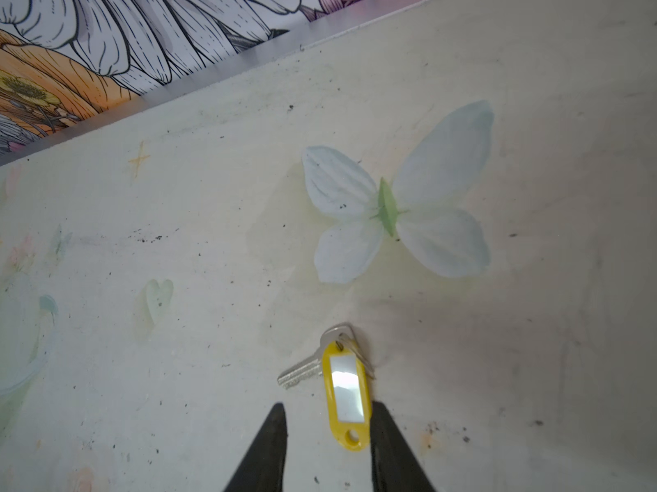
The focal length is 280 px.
Width across the yellow tag, please. Give it in centimetres. Answer: 2.2
Could you estimate how far the yellow tag is from the camera (centimetres)? Answer: 14.0
What's the camera's distance to the key at <306, 370> (centimetres)? Answer: 15.3
